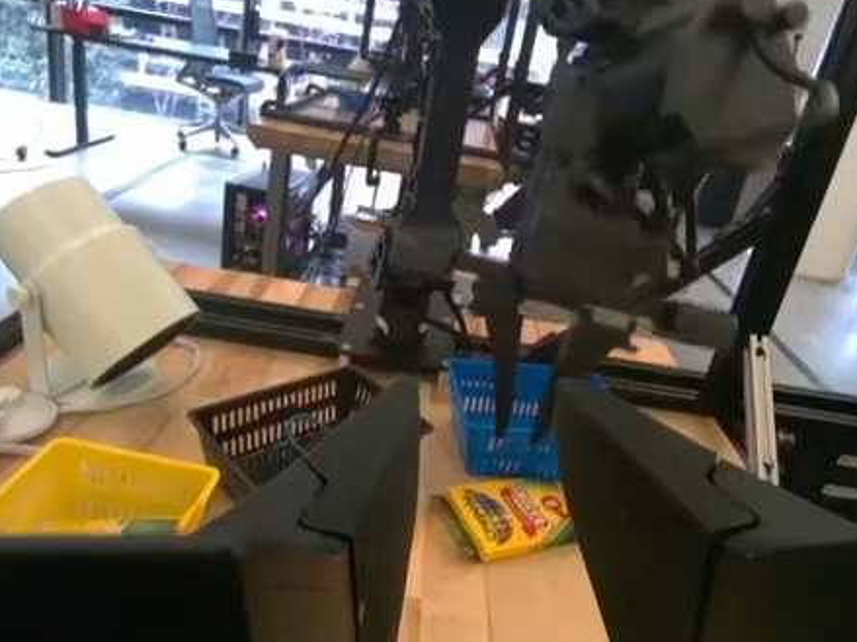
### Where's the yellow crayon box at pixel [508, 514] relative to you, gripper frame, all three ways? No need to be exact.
right by 2 inches, down by 11 inches and forward by 12 inches

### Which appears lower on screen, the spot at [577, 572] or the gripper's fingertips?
the spot at [577, 572]

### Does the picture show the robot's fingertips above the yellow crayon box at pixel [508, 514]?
yes

